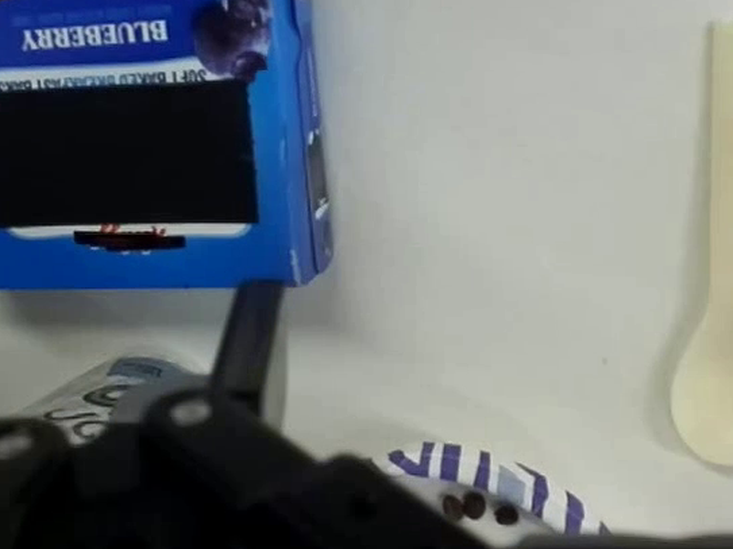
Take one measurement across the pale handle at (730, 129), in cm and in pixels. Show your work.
Actual span ≈ 9.4 cm
Edges: (730, 22), (730, 304)
Span in pixels = 304 - 22 = 282 px
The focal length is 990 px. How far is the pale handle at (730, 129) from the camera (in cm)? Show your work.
Depth = focal length × actual span / span in pixels = 990 × 9.4 / 282 = 33.0 cm
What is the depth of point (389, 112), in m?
0.345
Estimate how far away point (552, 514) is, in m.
0.332
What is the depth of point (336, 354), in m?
0.374
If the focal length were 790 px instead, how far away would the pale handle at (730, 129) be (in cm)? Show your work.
Depth = focal length × actual span / span in pixels = 790 × 9.4 / 282 = 26.3 cm
